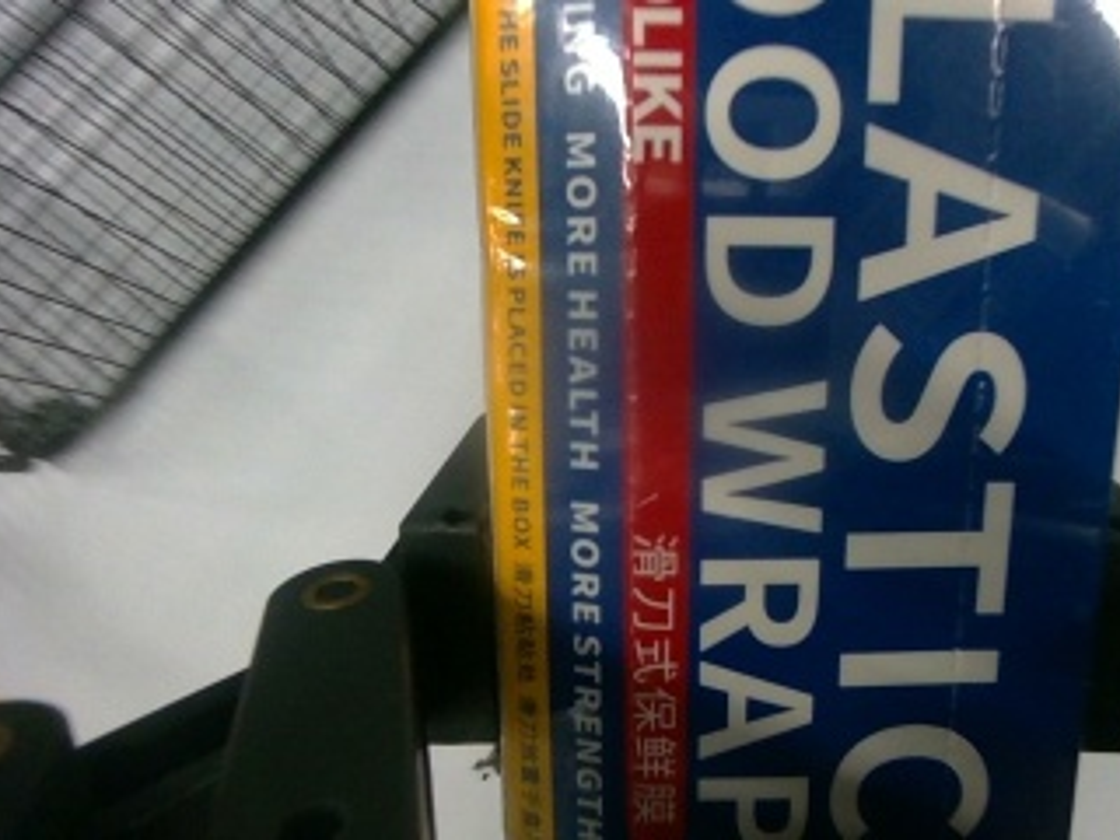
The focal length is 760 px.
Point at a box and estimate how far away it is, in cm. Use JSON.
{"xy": [813, 187], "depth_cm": 5.0}
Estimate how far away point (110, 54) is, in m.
0.268
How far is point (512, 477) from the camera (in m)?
0.055
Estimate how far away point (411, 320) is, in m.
0.258
